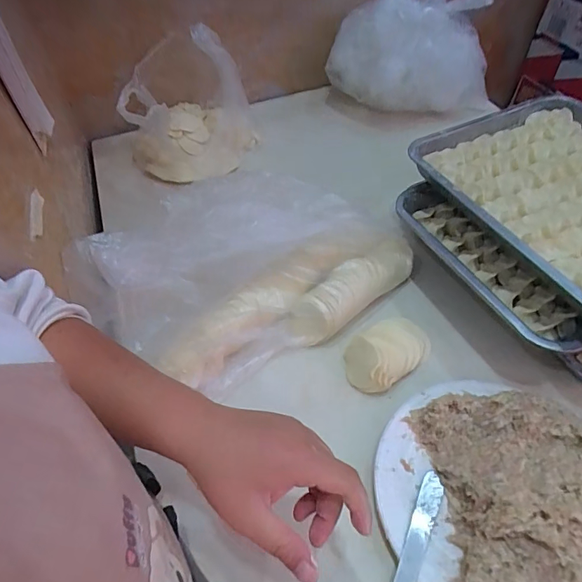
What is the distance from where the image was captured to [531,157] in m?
0.58

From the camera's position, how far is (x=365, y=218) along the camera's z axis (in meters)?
0.56

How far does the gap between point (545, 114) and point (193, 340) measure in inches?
24.67

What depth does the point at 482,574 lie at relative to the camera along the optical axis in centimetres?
34.4

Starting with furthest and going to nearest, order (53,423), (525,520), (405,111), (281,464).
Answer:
(405,111) > (525,520) > (281,464) > (53,423)

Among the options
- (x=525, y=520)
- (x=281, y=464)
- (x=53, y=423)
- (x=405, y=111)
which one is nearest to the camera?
(x=53, y=423)

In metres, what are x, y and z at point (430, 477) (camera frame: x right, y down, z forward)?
(0.141, 0.188, 0.426)

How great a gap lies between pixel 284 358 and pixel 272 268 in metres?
0.11

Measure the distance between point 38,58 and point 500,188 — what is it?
817 millimetres

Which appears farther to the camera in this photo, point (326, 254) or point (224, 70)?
point (224, 70)

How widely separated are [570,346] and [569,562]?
0.20 meters

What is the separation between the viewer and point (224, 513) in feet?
0.88

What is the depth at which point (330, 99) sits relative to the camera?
0.96m

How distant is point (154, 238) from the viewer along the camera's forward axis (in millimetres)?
465

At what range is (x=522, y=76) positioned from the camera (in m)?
1.17

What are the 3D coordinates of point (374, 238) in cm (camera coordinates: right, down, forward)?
(11.3, -7.1, 57.0)

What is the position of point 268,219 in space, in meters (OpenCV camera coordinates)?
(-0.027, -0.085, 0.504)

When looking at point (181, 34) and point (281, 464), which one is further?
point (181, 34)

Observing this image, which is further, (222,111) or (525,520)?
(222,111)

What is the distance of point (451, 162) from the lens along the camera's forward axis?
592mm

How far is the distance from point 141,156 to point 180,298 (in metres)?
0.38

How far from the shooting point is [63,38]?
75.3cm

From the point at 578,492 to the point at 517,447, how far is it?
2.19 inches
